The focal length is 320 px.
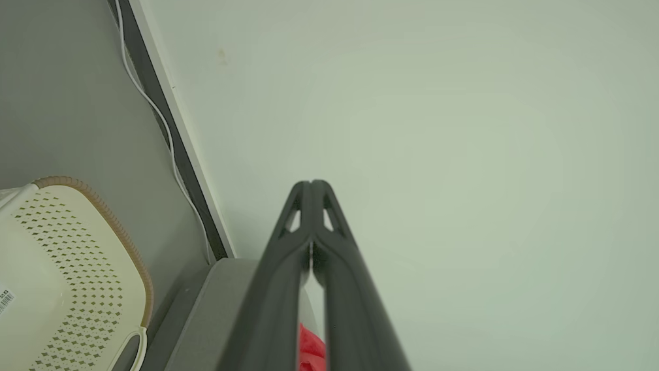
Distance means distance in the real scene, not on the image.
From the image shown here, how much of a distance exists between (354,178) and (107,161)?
50.0cm

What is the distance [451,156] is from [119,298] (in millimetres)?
639

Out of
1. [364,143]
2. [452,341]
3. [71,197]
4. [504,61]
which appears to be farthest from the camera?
[452,341]

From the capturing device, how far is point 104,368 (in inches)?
15.26

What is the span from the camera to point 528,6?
480mm

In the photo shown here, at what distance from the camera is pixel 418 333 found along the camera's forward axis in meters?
1.083

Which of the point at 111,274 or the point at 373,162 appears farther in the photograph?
the point at 373,162

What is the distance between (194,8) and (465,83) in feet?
1.612

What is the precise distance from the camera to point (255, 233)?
2.897 feet

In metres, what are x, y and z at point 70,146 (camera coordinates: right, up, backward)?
(-0.415, 0.062, -0.465)

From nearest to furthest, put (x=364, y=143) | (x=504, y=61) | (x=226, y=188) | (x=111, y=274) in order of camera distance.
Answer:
(x=111, y=274) → (x=504, y=61) → (x=364, y=143) → (x=226, y=188)

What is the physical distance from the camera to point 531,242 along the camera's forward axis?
2.548 ft

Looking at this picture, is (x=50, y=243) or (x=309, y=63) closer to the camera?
(x=50, y=243)

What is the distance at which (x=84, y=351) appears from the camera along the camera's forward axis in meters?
0.399

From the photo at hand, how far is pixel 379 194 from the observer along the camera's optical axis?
29.49 inches

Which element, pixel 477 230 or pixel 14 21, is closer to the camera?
pixel 14 21

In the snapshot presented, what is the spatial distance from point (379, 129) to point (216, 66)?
342 millimetres

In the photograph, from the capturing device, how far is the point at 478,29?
0.508 meters

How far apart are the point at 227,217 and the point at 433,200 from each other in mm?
528

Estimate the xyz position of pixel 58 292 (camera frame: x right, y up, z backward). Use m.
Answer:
(-0.406, -0.162, -0.435)

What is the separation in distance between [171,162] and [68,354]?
437mm

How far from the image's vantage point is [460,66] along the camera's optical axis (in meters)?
0.549

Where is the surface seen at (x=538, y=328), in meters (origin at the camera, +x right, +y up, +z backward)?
(0.583, -0.399, -0.934)
